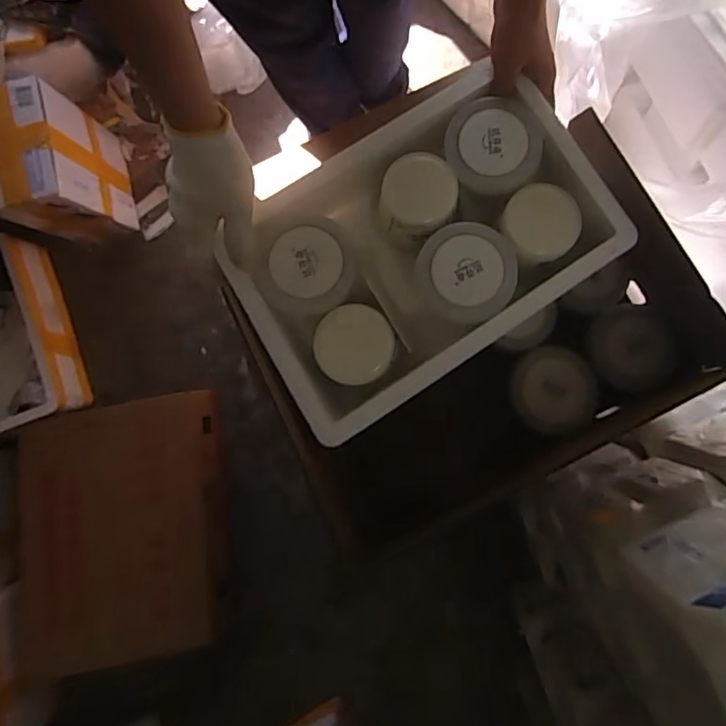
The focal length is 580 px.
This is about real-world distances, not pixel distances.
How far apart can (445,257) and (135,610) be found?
0.784 metres

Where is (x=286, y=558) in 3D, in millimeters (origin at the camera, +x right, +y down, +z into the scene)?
(-128, 329, 1158)

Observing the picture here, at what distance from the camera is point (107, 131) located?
1.101 metres

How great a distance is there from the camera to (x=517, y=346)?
2.170 ft

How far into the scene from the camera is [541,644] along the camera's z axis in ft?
2.962

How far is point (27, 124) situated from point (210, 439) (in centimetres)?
59.4

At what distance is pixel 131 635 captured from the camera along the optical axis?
100.0 cm

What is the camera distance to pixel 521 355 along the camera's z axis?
655 mm

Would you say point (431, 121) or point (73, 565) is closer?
point (431, 121)

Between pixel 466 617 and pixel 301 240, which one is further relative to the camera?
pixel 466 617

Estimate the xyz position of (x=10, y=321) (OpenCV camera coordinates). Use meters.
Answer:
(-0.624, -0.092, 1.104)

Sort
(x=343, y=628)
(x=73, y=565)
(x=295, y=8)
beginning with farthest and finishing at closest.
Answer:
(x=343, y=628)
(x=73, y=565)
(x=295, y=8)

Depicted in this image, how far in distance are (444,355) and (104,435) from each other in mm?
789

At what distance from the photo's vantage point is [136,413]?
1.126 m

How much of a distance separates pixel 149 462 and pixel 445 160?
80.3 centimetres

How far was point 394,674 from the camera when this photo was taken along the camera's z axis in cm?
113.6

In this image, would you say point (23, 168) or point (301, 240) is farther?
point (23, 168)

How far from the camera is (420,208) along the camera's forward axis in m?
0.529

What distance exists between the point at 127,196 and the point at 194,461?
52.3cm

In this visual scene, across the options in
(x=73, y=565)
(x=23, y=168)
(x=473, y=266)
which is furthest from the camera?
(x=73, y=565)

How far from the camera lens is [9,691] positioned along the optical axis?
1020 mm

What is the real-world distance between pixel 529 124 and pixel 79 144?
0.799 meters

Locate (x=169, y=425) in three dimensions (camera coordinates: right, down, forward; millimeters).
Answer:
(-337, 93, 1115)
